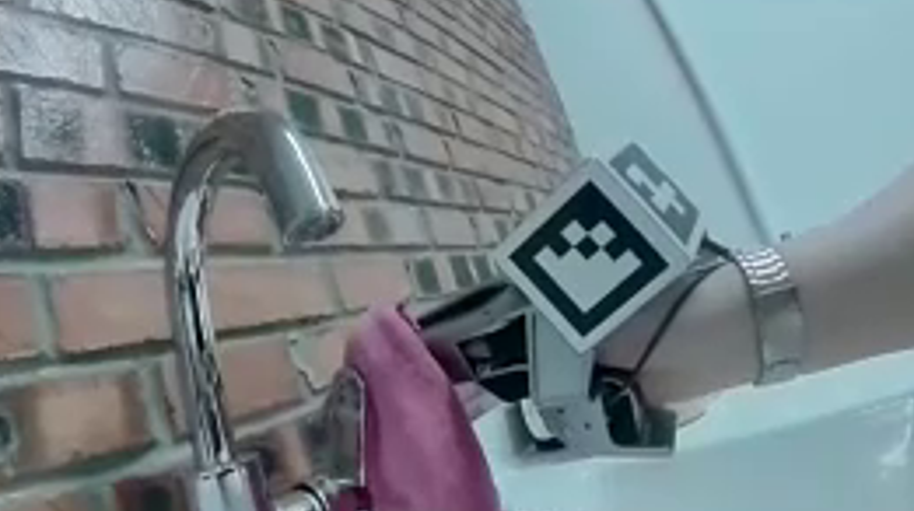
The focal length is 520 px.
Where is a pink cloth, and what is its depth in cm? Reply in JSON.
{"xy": [428, 474], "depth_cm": 27.8}
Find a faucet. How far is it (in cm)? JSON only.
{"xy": [232, 509], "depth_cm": 24.1}
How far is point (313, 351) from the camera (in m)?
0.427
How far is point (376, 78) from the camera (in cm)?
65.9
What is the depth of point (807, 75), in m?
1.179
